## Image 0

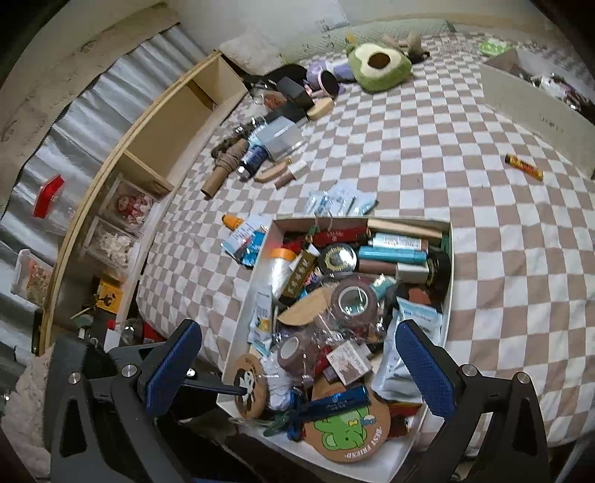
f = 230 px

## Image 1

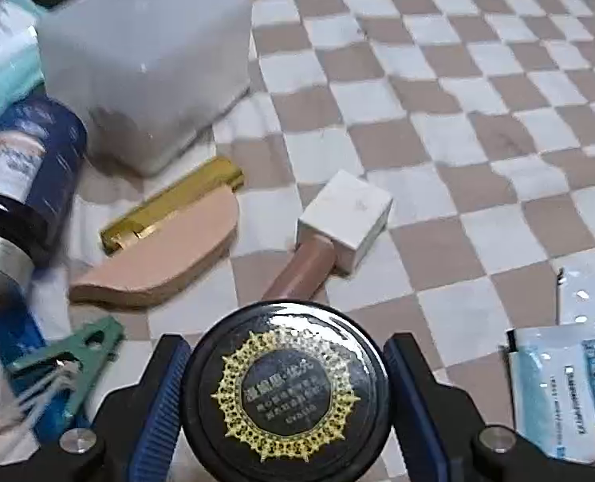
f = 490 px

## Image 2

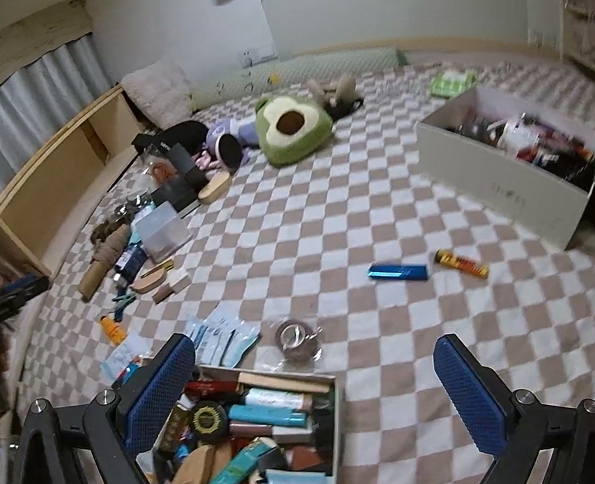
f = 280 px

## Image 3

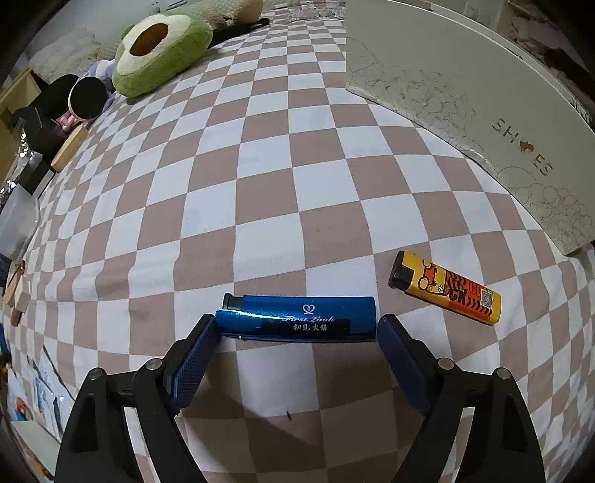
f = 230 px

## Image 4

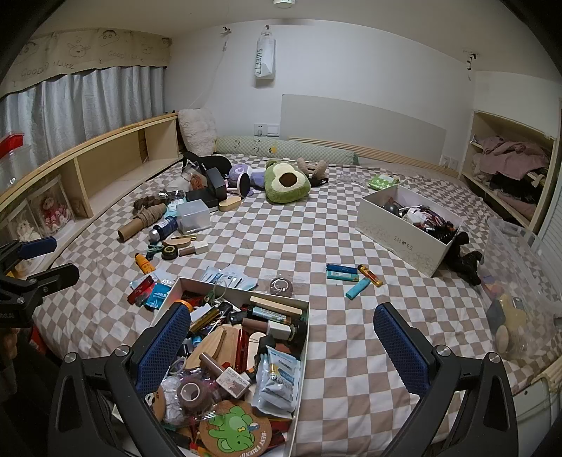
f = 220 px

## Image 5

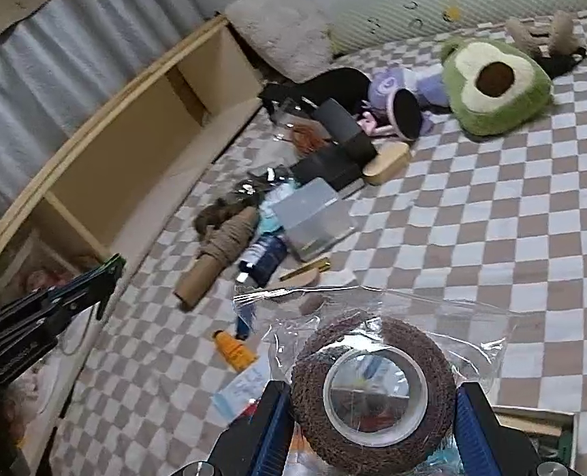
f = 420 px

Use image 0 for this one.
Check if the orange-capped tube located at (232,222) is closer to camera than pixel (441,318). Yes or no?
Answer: No.
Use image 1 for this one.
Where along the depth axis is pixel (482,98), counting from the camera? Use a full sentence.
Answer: Pixel (482,98) lies at roughly 299 mm from the camera.
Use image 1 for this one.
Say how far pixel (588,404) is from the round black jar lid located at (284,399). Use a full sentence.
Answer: The round black jar lid located at (284,399) lies at a distance from pixel (588,404) of about 155 mm.
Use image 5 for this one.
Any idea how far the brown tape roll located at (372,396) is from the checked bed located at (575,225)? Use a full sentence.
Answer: A straight line from the brown tape roll located at (372,396) to the checked bed located at (575,225) would be 431 mm long.
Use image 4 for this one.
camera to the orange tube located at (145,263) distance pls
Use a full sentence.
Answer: From the lens, the orange tube located at (145,263) is about 478 mm away.
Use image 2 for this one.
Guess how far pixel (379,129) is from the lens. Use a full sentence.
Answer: The range from the camera to pixel (379,129) is 627 mm.
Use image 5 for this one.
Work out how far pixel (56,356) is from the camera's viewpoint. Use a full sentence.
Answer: Looking through the camera, pixel (56,356) is about 765 mm away.
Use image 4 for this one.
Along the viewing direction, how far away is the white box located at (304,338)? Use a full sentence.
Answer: In camera coordinates, the white box located at (304,338) has a depth of 336 mm.
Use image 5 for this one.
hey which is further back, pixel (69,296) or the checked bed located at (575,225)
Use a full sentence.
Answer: Of pixel (69,296) and the checked bed located at (575,225), the more distant from the viewpoint is the checked bed located at (575,225).
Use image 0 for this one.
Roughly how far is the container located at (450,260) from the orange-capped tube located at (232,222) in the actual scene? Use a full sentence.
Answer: distance from the container located at (450,260) to the orange-capped tube located at (232,222) is roughly 417 mm
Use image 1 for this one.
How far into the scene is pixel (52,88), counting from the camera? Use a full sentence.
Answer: Pixel (52,88) lies at roughly 229 mm from the camera.
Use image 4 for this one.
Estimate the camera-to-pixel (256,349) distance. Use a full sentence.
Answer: The distance from the camera to pixel (256,349) is 318 mm.
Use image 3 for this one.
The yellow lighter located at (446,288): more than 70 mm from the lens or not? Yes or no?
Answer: Yes.
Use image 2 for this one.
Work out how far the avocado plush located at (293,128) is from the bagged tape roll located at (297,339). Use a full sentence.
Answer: The avocado plush located at (293,128) and the bagged tape roll located at (297,339) sit about 447 mm from each other.
